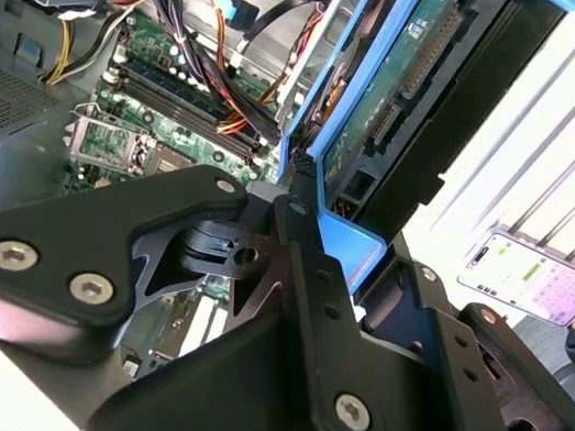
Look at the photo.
Question: Hey, which is nearer the camera, the spot at pixel (83,408) or the spot at pixel (565,275)? Use a full sentence.
Answer: Of the spot at pixel (83,408) and the spot at pixel (565,275), the shallower in depth is the spot at pixel (83,408).

Question: Where along the depth axis is the spot at pixel (539,6), counting from the camera? Report lengths in centimeters. Use a full sentence.
Answer: The spot at pixel (539,6) appears at a camera distance of 10.0 centimetres.

Question: Depth reading at the spot at pixel (352,397)? Report lengths in centimeters. Use a full sentence.
Answer: The spot at pixel (352,397) lies at roughly 6.4 centimetres from the camera.

Question: Assess if the spot at pixel (89,41) is at a larger distance from the camera than the spot at pixel (277,280). (Y/N)
Answer: Y

Question: dist the spot at pixel (539,6) to the spot at pixel (89,41)? Report lengths in centimeters. Use a full sentence.
Answer: The real-world distance between the spot at pixel (539,6) and the spot at pixel (89,41) is approximately 40.0 centimetres.

Question: So how far away from us is the spot at pixel (338,162) in this picture? Report lengths in centimeters. Use a full sentence.
Answer: The range from the camera to the spot at pixel (338,162) is 14.5 centimetres.

Question: dist the spot at pixel (565,275) to the spot at pixel (352,397)? Report lengths in centimeters. Use a full sentence.
Answer: In the real scene, the spot at pixel (565,275) and the spot at pixel (352,397) are separated by 51.3 centimetres, point to point.

Question: What's the 3D distance the spot at pixel (338,162) to the spot at pixel (83,408)? Report lengths in centimeters. Use a full sentence.
Answer: A string stretched from the spot at pixel (338,162) to the spot at pixel (83,408) would measure 10.6 centimetres.

